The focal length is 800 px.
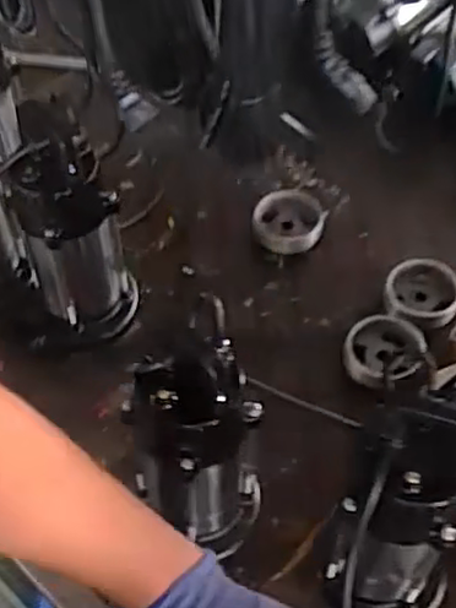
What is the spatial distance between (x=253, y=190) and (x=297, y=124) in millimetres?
107

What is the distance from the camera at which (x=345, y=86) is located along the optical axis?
21.50 inches

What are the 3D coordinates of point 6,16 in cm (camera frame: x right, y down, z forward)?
(-20.9, -26.9, 77.4)

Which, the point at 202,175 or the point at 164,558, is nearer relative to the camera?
the point at 164,558

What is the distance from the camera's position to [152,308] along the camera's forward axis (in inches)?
39.25

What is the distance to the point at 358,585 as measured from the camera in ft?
2.29

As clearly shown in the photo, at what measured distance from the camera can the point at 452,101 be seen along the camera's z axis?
112.1 cm

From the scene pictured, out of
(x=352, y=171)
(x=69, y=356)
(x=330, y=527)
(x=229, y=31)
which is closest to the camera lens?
(x=229, y=31)

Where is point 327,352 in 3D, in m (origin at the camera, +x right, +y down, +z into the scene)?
(0.118, 0.058, 0.951)

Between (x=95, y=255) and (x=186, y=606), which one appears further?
(x=95, y=255)

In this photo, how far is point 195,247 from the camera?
1.03 m

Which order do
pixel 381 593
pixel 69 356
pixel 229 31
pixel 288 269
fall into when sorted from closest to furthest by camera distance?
pixel 229 31, pixel 381 593, pixel 69 356, pixel 288 269

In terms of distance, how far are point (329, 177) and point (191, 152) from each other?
0.19 m

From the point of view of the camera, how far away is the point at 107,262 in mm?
846

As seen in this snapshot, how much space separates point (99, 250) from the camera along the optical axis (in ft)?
2.68

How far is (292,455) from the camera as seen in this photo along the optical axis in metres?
0.85

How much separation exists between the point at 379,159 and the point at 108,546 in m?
0.77

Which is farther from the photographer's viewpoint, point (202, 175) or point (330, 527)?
point (202, 175)

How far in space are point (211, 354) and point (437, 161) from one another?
25.99 inches

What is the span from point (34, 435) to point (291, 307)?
52.9 centimetres

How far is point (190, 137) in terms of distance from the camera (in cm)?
112.0

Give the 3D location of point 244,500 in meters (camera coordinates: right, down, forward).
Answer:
(0.016, 0.189, 0.757)

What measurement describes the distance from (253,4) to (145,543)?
14.17 inches
